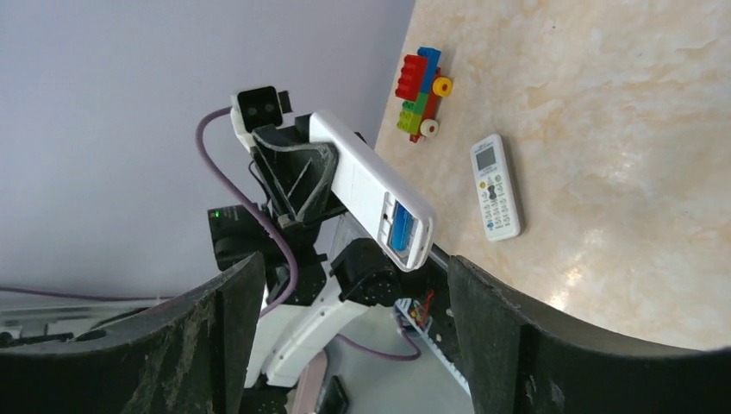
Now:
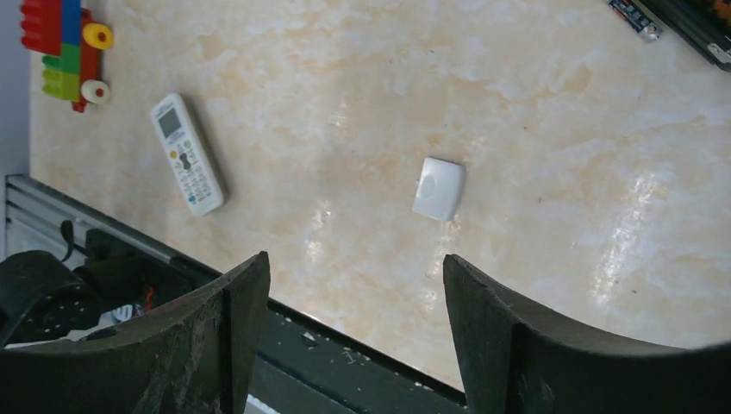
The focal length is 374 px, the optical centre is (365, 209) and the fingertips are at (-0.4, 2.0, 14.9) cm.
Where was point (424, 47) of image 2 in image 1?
out of view
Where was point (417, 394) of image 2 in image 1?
out of view
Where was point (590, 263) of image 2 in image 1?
out of view
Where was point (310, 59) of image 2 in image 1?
[649, 111]
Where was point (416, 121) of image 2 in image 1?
out of view
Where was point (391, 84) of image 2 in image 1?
out of view
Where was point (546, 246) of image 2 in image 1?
out of view
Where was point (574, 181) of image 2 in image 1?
out of view
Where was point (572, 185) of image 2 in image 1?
out of view
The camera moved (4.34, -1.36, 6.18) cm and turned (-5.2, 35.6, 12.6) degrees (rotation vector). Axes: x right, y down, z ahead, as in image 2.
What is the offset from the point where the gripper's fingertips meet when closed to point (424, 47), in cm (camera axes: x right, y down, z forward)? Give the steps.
In image 1: out of view, so can't triangulate
Estimated depth ≈ 30.6 cm
Right of the camera = (x − centre x) × depth ÷ focal length = (424 − 365) × 30.6 ÷ 374 = 4.8 cm
Down from the camera = (y − centre y) × depth ÷ focal length = (47 − 209) × 30.6 ÷ 374 = -13.3 cm
From the fingertips = (right, down, depth) − fingertips = (4.8, -13.3, 30.6) − (-0.4, 2.0, 14.9) = (5.2, -15.3, 15.7) cm
Would closing now pinch that exact spot? no
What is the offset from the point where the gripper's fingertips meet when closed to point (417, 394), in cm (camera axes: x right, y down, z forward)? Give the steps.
In image 1: out of view, so can't triangulate
Estimated depth ≈ 35.2 cm
Right of the camera ≈ 4.9 cm
Down from the camera ≈ 17.6 cm
From the fingertips = (right, down, depth) − fingertips = (4.9, 17.6, 35.2) − (-0.4, 2.0, 14.9) = (5.3, 15.6, 20.3) cm
Would closing now pinch that exact spot? no
